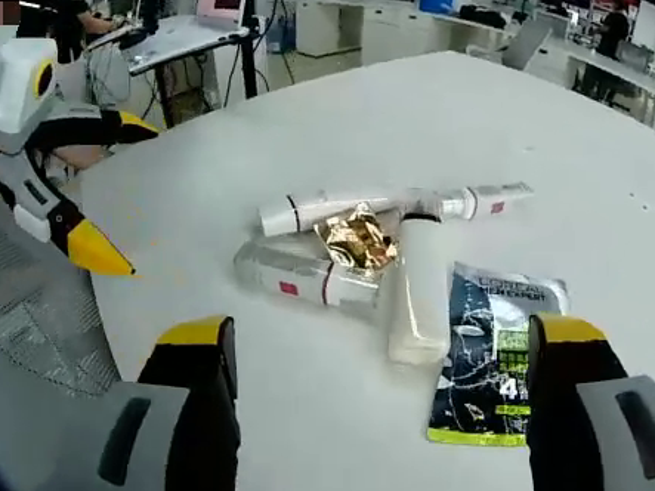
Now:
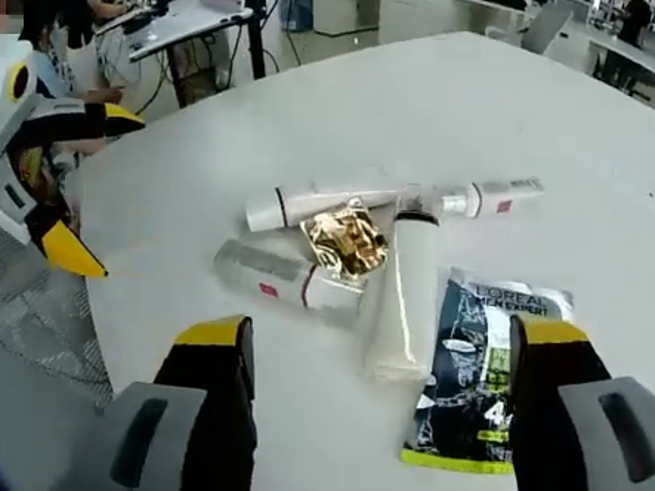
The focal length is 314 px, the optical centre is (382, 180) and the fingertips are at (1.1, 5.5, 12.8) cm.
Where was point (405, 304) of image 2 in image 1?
[418, 296]
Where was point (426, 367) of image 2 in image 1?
[443, 351]
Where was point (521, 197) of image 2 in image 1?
[512, 199]
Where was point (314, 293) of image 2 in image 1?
[333, 288]
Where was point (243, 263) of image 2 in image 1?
[262, 263]
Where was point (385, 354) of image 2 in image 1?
[404, 341]
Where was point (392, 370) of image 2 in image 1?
[413, 355]
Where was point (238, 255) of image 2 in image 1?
[257, 255]
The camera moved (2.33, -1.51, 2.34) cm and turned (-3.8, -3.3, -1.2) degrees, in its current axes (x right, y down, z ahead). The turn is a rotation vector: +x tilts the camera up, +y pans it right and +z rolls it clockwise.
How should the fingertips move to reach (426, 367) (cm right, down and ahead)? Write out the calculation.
Same point in image 1: (443, 351)
Lens distortion: too large to triangulate
Estimated depth ≈ 15.8 cm
Right of the camera ≈ 2.6 cm
Down from the camera ≈ 10.9 cm
From the fingertips = (right, down, depth) - fingertips = (2.6, 10.9, 15.8) - (1.1, 5.5, 12.8) = (1.5, 5.4, 3.0) cm
If I closed now, would that point be between the fingertips? no
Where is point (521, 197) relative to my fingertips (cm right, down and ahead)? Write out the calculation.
Same point in image 1: (512, 199)
Lens distortion: small
Corrected for the turn = (512, 199) rotated by (3.8, 3.3, 1.2) degrees = (533, 181)
Shift in y = 181 - 197 = -16 px
Pixels from centre = 181 - 180 = 1 px
Depth = (focal length · move down - pixels from centre · move ahead) / shift = (314 · (-1.51) - 1 · 2.34) / (-16) = (-474.14 - 2.34) / (-16) = -476.48 / (-16) = 29.8 cm
Right of the camera ≈ 14.1 cm
Down from the camera ≈ 1.7 cm
From the fingertips = (right, down, depth) - fingertips = (14.1, 1.7, 29.8) - (1.1, 5.5, 12.8) = (13.0, -3.8, 17.0) cm
If I closed now, would that point be between the fingertips? no
